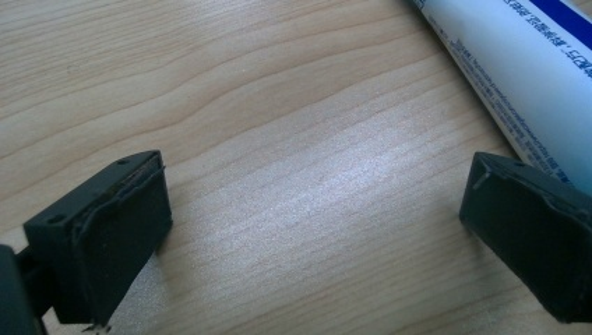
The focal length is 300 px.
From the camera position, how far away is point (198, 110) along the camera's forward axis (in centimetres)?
11.4

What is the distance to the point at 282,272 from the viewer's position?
0.305 feet

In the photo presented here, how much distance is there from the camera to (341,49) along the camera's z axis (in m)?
0.126

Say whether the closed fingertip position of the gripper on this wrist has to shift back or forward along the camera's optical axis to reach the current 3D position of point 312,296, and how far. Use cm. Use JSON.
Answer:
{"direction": "back", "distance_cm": 2.1}

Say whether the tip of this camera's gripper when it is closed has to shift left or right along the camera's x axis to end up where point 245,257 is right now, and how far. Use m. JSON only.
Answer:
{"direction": "left", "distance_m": 0.026}

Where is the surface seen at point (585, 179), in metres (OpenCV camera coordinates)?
(0.077, 0.003, 0.080)

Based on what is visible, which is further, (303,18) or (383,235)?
(303,18)

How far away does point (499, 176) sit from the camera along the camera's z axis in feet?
0.228

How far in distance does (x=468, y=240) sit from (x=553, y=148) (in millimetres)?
37

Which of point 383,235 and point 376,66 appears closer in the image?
point 383,235

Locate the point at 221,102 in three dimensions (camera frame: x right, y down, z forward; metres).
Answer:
(-0.028, -0.025, 0.115)

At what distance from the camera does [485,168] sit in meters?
0.073

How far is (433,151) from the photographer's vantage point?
0.109 meters

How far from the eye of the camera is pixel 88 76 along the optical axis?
119 millimetres

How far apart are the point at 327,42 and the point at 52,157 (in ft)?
0.369

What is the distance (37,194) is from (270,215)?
78mm

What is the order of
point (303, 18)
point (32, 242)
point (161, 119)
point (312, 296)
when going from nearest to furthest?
point (32, 242) → point (312, 296) → point (161, 119) → point (303, 18)

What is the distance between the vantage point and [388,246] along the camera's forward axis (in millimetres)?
96

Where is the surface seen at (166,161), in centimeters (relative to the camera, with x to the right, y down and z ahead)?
(-4.5, -0.2, 10.6)

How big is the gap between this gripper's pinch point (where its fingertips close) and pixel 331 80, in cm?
3.8

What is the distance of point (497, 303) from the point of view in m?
0.091

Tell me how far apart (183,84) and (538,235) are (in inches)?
4.68

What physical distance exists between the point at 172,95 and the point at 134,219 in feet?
0.201

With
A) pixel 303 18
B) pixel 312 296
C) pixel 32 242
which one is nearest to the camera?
pixel 32 242

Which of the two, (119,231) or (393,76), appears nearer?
(119,231)

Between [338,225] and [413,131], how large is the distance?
46mm

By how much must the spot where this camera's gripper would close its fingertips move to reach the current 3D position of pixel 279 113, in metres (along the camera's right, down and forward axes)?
(-0.016, -0.022, 0.002)
